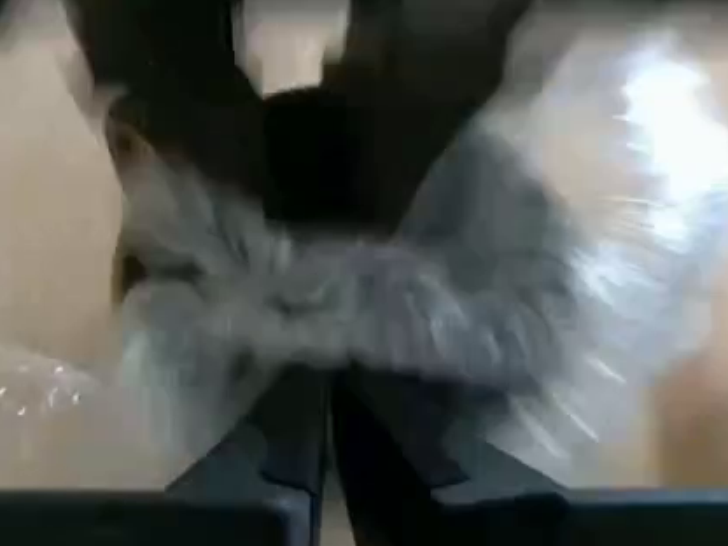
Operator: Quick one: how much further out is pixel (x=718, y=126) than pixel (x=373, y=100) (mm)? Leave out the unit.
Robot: 169
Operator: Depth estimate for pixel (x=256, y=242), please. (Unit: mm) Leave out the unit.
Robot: 116
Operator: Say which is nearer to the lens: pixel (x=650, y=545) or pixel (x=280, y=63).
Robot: pixel (x=650, y=545)
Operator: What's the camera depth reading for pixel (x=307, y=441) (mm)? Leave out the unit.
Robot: 67
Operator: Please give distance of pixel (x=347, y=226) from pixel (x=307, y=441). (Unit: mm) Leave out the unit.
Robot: 62
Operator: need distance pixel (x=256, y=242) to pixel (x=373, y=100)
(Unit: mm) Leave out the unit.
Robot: 36
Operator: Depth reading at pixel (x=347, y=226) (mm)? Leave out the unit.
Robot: 122
